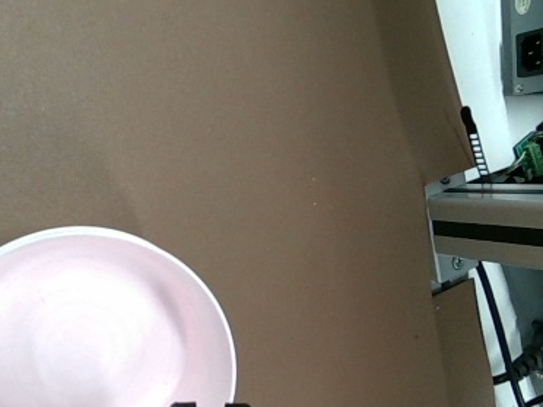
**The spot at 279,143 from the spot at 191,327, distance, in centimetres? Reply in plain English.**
The distance separating the spot at 279,143 and the spot at 191,327 is roughly 11.8 centimetres.

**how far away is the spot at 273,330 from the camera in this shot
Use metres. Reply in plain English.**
The distance between the lens and the spot at 273,330 is 0.320 metres.

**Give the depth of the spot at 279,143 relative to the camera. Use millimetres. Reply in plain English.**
Seen from the camera, the spot at 279,143 lies at a depth of 319 millimetres.

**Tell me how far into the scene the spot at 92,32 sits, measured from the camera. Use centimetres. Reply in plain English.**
Looking through the camera, the spot at 92,32 is about 26.4 centimetres away.

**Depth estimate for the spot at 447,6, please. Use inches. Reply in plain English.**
The spot at 447,6 is at a depth of 15.5 inches.

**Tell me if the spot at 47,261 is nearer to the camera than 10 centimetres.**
No.

